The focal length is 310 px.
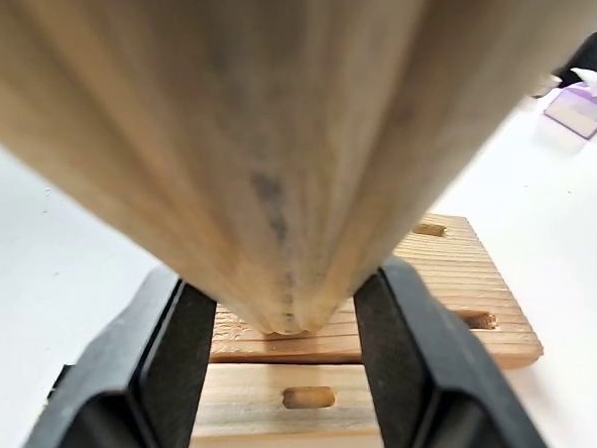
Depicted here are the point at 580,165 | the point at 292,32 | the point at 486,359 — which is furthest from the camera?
the point at 580,165

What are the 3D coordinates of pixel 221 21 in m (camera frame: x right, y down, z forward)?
(-0.008, -0.022, 0.034)

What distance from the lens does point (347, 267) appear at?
70mm

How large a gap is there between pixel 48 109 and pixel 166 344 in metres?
0.045

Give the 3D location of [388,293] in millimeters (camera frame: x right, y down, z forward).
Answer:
(20, 16, 68)

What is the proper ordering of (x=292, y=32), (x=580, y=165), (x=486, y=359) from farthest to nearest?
(x=580, y=165)
(x=486, y=359)
(x=292, y=32)

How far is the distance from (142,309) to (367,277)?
0.172ft

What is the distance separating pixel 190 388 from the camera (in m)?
0.070

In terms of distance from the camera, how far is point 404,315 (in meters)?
0.063

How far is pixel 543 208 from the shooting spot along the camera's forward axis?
13.96 inches

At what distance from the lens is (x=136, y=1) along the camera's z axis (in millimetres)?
33

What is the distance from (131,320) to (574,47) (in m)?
0.085

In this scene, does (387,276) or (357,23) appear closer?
(357,23)

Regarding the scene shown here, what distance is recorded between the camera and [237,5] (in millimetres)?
33

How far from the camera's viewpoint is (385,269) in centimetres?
7.5

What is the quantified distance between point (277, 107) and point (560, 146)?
1.982 ft

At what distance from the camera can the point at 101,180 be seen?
0.046 metres

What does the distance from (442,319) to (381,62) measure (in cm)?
5.0

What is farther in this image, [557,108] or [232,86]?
[557,108]

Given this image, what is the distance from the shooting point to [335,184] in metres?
0.050

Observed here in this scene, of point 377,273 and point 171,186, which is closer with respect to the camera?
point 171,186

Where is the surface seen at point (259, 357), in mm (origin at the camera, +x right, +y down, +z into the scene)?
(-16, 56, 126)
